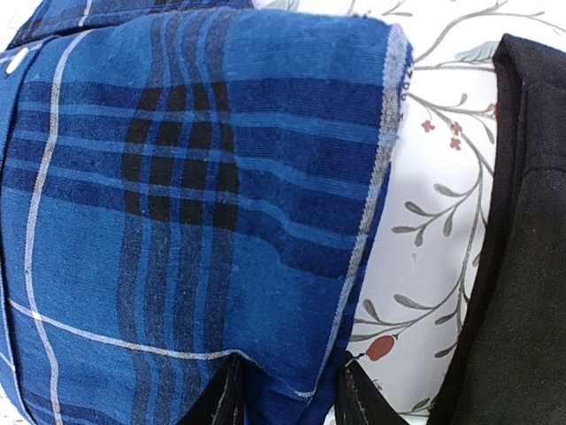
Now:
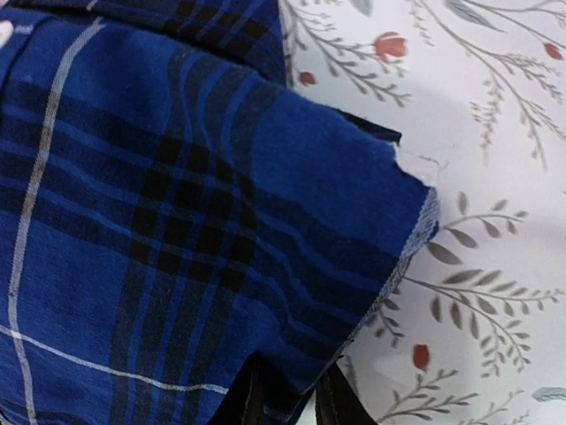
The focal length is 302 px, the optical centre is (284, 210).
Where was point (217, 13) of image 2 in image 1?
out of view
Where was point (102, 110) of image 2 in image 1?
moved
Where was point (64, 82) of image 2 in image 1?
moved
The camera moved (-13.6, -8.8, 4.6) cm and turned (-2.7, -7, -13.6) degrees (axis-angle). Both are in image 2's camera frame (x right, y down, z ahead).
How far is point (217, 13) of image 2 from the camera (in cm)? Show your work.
In image 1: out of view, so can't triangulate
Depth by eye ≈ 9.1 cm
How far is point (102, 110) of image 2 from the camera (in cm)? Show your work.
In image 1: it moved, so can't triangulate
Depth by eye ≈ 8.4 cm
